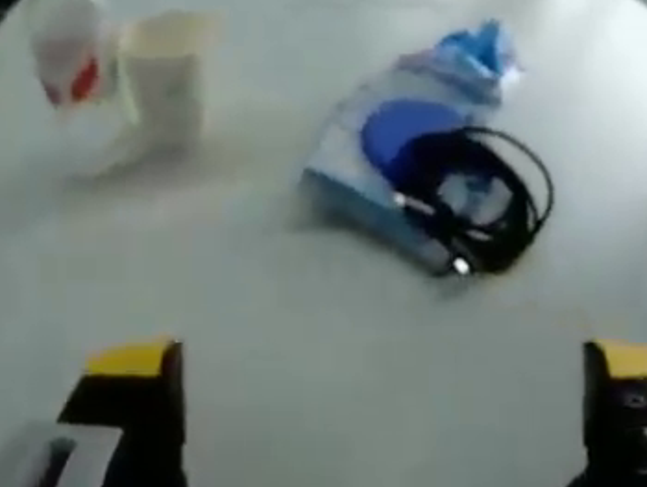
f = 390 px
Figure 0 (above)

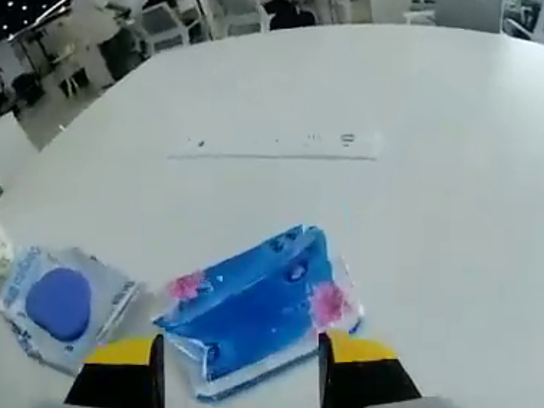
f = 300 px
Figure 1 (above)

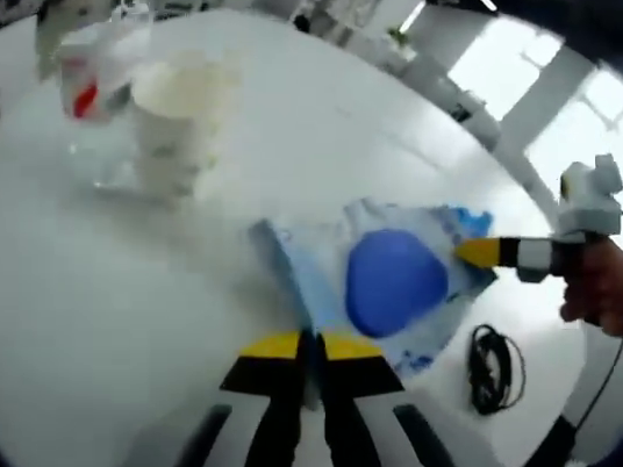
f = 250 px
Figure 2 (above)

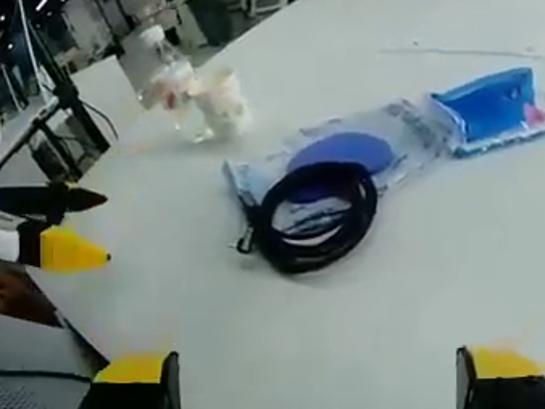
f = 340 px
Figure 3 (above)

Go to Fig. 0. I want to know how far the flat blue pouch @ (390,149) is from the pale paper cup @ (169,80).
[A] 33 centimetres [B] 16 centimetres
B
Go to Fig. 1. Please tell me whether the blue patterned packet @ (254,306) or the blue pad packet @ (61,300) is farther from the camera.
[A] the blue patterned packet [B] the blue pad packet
B
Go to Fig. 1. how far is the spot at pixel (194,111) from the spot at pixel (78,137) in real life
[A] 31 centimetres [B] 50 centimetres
A
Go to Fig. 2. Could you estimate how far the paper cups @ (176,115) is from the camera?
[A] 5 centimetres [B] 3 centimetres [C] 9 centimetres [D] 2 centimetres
C
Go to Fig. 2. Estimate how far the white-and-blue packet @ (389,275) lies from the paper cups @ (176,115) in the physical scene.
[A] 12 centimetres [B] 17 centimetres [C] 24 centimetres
B
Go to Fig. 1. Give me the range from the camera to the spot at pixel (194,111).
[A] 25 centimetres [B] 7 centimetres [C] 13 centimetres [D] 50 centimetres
D
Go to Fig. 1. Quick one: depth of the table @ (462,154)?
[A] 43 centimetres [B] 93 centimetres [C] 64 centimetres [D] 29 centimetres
D
